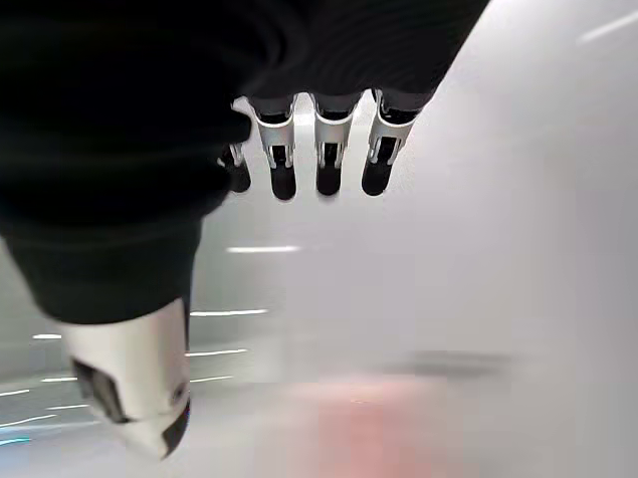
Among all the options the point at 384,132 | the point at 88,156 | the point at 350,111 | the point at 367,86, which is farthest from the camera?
the point at 384,132

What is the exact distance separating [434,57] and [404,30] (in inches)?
0.40

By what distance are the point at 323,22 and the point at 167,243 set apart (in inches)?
2.10

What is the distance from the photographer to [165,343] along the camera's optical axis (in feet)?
0.268

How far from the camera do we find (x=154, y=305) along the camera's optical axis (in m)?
0.067

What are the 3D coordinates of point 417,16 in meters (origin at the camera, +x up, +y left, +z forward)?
(0.046, -0.020, 0.069)

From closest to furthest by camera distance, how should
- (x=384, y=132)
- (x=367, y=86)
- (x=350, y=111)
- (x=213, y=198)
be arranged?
1. (x=213, y=198)
2. (x=367, y=86)
3. (x=350, y=111)
4. (x=384, y=132)

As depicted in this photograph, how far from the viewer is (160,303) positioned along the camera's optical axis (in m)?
0.068

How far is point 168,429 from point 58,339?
0.473 meters

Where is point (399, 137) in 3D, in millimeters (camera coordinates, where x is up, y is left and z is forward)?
(53, -41, 170)

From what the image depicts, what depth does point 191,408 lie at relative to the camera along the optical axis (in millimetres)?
504

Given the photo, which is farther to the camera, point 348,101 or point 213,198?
point 348,101

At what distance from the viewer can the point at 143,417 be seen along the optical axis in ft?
0.309

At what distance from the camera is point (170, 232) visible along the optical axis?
59 mm

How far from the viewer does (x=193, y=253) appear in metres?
0.072

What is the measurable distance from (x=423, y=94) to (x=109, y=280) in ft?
0.299

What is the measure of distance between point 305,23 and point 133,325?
0.072 meters

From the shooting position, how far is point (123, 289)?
0.060 meters

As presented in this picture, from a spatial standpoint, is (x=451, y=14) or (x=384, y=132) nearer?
(x=451, y=14)

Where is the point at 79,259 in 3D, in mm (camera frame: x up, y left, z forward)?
(-3, 40, 51)

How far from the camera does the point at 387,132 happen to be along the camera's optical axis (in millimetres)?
168

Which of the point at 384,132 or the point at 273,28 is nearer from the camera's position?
the point at 273,28
